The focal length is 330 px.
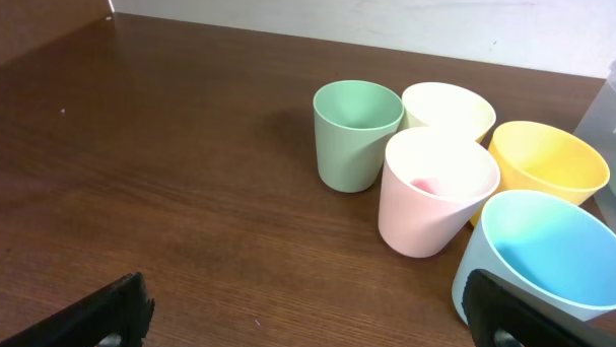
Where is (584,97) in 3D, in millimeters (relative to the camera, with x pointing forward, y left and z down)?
(471, -403, -110)

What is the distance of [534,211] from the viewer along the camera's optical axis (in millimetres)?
211

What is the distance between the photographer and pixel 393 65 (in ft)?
1.706

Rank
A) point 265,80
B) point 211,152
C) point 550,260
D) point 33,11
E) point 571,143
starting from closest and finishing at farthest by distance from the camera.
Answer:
point 550,260 < point 571,143 < point 211,152 < point 265,80 < point 33,11

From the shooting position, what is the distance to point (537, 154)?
10.59 inches

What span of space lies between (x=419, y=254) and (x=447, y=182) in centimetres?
6.3

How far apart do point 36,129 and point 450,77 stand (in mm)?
547

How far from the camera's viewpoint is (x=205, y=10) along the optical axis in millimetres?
602

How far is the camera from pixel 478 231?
0.191 m

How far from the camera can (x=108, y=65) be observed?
19.12 inches

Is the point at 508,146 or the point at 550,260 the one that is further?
the point at 508,146

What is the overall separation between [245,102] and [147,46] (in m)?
0.243

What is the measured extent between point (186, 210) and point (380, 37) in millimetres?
440

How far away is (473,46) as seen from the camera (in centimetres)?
53.1

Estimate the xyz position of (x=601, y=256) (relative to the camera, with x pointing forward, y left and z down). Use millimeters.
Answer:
(187, -170, 48)

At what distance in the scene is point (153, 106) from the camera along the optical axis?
411 mm

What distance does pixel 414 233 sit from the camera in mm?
240

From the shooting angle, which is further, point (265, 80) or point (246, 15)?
point (246, 15)

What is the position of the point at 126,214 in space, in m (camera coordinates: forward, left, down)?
(0.289, 0.159, 0.036)

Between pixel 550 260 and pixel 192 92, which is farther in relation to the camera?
pixel 192 92

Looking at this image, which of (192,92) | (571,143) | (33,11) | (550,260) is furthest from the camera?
(33,11)

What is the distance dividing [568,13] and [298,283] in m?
0.551

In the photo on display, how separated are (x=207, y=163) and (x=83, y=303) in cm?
27.4
